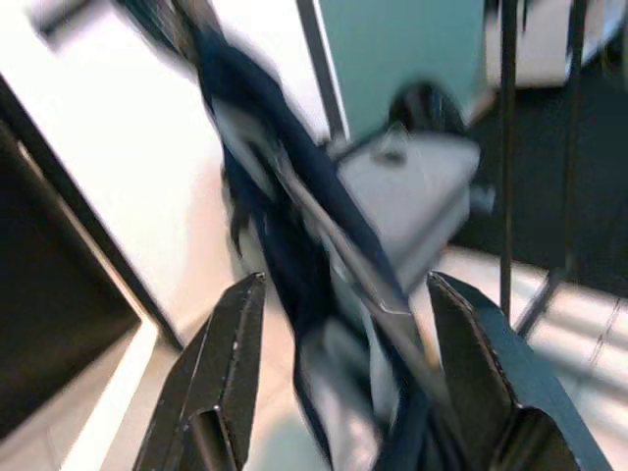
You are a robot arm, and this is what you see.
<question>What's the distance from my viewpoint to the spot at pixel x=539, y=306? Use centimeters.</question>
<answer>around 83.8 centimeters</answer>
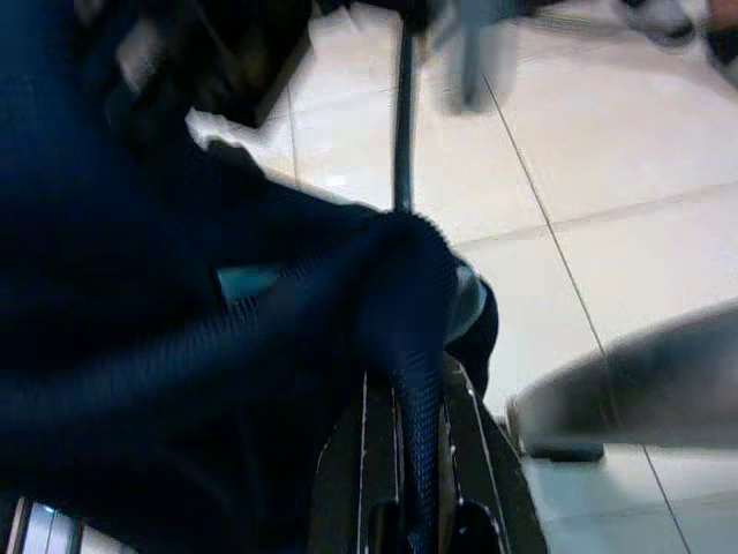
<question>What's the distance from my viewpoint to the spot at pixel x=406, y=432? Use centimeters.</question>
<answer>around 7.6 centimeters</answer>
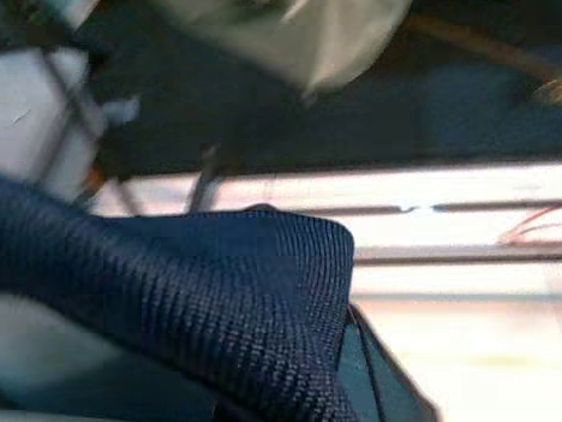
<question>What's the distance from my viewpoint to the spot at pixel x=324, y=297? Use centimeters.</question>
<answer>around 7.8 centimeters</answer>
